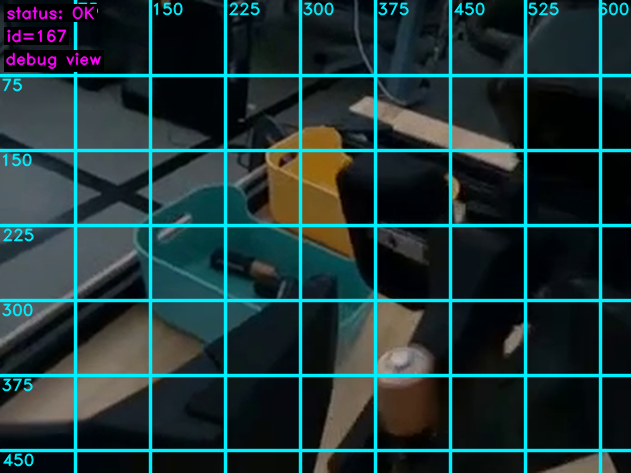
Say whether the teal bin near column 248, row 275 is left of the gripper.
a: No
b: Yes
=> b
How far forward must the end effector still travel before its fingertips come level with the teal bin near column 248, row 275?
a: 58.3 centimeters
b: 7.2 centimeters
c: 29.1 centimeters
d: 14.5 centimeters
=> c
